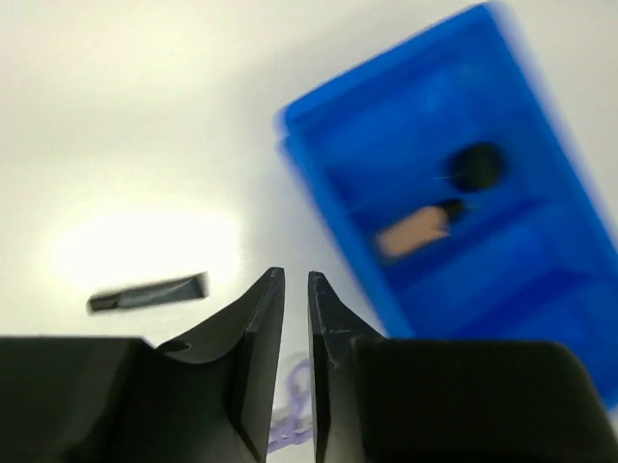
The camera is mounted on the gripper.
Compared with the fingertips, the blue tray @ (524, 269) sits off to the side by 9 inches right.
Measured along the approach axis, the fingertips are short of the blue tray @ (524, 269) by 5 inches.
